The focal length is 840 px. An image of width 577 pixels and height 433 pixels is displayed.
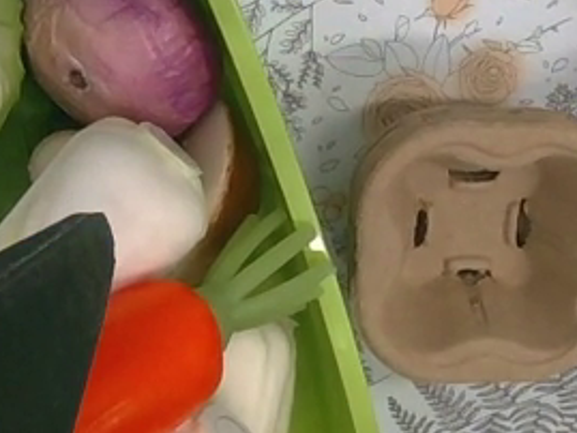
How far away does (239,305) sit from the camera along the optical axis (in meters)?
0.277

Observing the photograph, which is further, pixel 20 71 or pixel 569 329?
pixel 569 329

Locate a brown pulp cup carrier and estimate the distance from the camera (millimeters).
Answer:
(552,236), 337 millimeters

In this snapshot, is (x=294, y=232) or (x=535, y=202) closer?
(x=294, y=232)

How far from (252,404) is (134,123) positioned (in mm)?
113

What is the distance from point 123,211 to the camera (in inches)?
10.01

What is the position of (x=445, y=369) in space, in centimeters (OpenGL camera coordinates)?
(6.1, -5.9, -33.1)

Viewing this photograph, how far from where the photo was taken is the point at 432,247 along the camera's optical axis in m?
0.359

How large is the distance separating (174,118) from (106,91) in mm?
27

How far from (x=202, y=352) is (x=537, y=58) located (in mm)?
205

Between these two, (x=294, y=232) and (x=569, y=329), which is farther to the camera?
(x=569, y=329)

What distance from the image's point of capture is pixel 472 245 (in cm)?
35.9

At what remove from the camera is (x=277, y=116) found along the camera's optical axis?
286mm

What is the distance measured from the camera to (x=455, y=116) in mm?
305

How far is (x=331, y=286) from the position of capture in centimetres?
30.4

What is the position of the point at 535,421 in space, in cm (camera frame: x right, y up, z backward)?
(12.4, -10.2, -42.1)

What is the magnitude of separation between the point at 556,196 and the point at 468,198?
3.7 cm

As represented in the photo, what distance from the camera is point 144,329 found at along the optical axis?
251 millimetres
